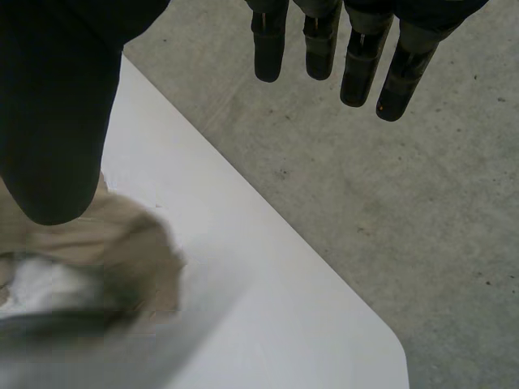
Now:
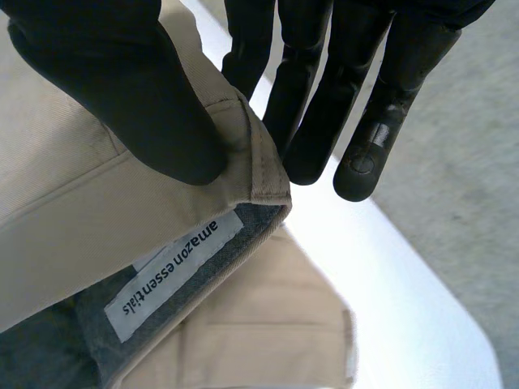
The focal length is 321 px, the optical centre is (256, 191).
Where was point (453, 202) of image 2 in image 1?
[355, 215]
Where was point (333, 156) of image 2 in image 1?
[245, 180]
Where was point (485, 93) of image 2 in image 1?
[368, 114]
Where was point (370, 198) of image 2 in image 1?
[282, 218]
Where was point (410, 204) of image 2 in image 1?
[319, 220]
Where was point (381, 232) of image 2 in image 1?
[292, 251]
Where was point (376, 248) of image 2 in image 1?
[285, 267]
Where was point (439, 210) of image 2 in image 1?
[344, 224]
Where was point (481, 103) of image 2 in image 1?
[366, 123]
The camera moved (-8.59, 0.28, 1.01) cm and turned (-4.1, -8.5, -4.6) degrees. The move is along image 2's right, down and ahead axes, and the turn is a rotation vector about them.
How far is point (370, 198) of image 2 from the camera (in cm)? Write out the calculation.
Match in image 1: (282, 218)
Lens distortion: small
Without the rotation = (282, 218) rotated by (4.1, 8.5, 4.6) degrees = (329, 199)
Disparity in x = 329 - 370 = -41 px
Pixels from centre = 329 - 256 = 73 px
Depth = (focal length · move right - pixels from centre · move ahead) / disparity = (321 · (-8.59) - 73 · 1.01) / (-41) = (-2757.39 - 73.73) / (-41) = -2831.12 / (-41) = 69.1 cm
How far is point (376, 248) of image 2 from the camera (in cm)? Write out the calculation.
Match in image 1: (285, 267)
Lens distortion: small
Without the rotation = (285, 267) rotated by (4.1, 8.5, 4.6) degrees = (328, 249)
Disparity in x = 328 - 376 = -48 px
Pixels from centre = 328 - 256 = 72 px
Depth = (focal length · move right - pixels from centre · move ahead) / disparity = (321 · (-8.59) - 72 · 1.01) / (-48) = (-2757.39 - 72.72) / (-48) = -2830.11 / (-48) = 59.0 cm
